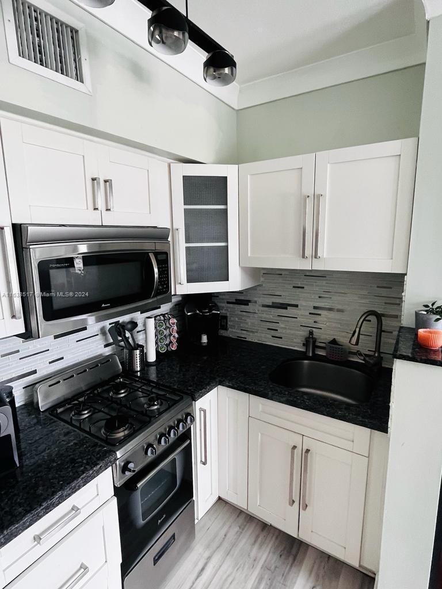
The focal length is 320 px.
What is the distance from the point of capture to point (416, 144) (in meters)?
1.36

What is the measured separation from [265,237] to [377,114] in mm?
846

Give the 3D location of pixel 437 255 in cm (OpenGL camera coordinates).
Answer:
(89, 16, -132)

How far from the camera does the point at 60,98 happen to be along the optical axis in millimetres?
1181

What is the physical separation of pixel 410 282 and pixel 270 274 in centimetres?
92

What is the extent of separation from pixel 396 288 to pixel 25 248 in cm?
176

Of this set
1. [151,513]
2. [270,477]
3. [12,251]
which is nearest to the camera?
[12,251]

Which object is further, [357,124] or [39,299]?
[357,124]

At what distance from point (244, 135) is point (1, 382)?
1928 millimetres

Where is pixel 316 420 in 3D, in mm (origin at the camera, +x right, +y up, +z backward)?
(443, -584, -1497)

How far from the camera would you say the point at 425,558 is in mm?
1213

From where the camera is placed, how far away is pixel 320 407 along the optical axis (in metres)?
1.45

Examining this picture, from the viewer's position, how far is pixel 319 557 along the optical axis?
1.65 metres

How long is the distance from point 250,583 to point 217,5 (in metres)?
2.54

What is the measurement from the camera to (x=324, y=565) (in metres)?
1.61

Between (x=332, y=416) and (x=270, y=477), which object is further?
(x=270, y=477)

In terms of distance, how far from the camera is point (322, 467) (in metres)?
1.52

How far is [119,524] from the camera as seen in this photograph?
49.1 inches

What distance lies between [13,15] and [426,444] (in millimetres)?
1994

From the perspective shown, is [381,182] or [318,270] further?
[318,270]

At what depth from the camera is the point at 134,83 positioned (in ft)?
4.69

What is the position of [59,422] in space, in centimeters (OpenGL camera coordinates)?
(-69, -55, -138)

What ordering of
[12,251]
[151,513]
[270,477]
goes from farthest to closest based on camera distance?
[270,477], [151,513], [12,251]
